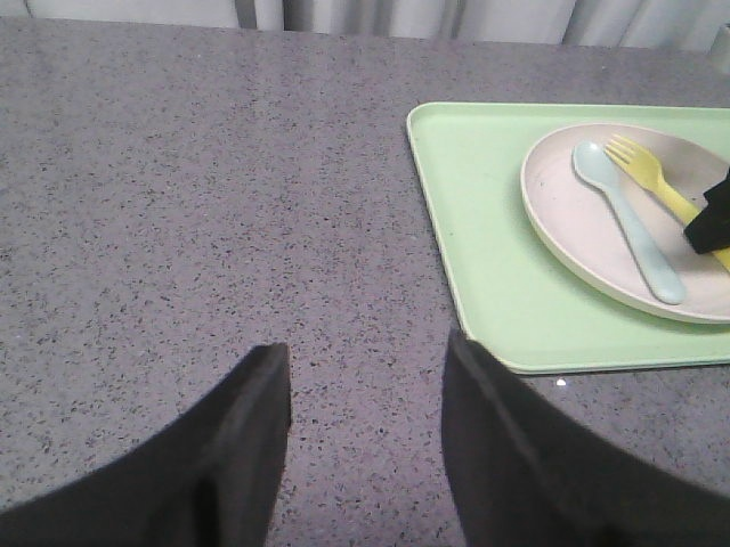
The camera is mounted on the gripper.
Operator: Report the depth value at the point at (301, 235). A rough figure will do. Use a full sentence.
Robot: The range from the camera to the point at (301, 235) is 38 cm.
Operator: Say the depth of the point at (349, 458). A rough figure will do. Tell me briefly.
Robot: The scene depth at the point at (349, 458) is 28 cm.
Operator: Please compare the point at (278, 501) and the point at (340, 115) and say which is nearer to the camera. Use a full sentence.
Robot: Of the point at (278, 501) and the point at (340, 115), the camera is closer to the point at (278, 501).
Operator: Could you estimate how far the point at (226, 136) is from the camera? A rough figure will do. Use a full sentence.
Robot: The estimated depth of the point at (226, 136) from the camera is 45 cm.
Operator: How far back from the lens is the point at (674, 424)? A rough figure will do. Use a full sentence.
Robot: The range from the camera to the point at (674, 424) is 32 cm.
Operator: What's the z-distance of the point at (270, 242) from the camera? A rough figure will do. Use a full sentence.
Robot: The range from the camera to the point at (270, 242) is 38 cm.
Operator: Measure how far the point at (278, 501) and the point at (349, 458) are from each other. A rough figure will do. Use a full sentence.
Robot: The segment joining the point at (278, 501) and the point at (349, 458) has a length of 4 cm.
